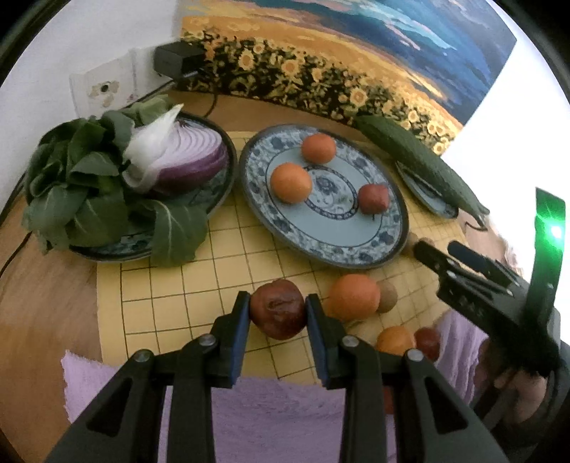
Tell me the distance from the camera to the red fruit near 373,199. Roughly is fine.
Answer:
18 centimeters
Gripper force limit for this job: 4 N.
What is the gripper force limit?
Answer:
4 N
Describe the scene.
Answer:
A black gripper holds a reddish-brown round fruit above a table with a yellow checked cover and a purple cloth. Behind it are patterned plates, one with round fruits and another with leafy greens and a cut red onion. More round fruits lie on the right, near a second black robotic gripper or arm.
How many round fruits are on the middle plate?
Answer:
There are three round fruits on it.
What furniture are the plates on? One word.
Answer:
Table
